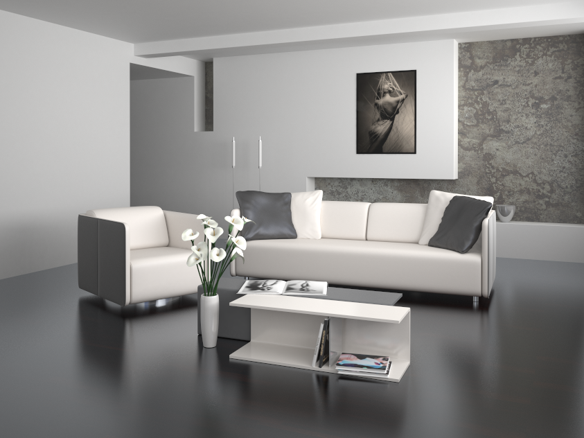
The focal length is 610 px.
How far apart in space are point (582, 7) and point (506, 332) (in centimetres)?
303

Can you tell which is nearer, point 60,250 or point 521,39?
point 60,250

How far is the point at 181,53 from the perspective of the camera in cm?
707

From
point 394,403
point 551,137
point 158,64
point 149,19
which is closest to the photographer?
point 394,403

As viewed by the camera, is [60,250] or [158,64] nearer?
[60,250]

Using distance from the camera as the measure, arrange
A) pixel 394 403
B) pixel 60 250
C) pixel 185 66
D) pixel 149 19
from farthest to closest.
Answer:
1. pixel 185 66
2. pixel 60 250
3. pixel 149 19
4. pixel 394 403

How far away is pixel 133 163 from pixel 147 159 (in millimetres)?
273

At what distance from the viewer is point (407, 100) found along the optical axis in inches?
285

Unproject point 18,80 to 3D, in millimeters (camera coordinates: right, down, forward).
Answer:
(-2617, -1325, 5695)

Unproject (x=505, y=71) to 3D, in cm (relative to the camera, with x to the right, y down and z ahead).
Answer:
(249, -172, 702)

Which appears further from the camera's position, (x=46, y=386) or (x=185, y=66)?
(x=185, y=66)

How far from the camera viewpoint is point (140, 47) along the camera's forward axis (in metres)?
7.15

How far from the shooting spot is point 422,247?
5158 mm

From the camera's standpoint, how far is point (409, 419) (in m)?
2.77

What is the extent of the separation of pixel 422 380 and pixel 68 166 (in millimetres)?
4566

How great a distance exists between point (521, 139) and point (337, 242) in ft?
9.68

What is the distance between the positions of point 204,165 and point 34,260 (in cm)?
300

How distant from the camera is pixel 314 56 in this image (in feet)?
25.1

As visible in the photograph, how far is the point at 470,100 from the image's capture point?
23.7 ft

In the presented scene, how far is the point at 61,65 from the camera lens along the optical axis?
20.2 ft

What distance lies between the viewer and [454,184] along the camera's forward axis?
24.2 ft

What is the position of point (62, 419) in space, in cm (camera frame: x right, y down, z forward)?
(-101, 87, 274)

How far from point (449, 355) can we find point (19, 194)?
4270 millimetres
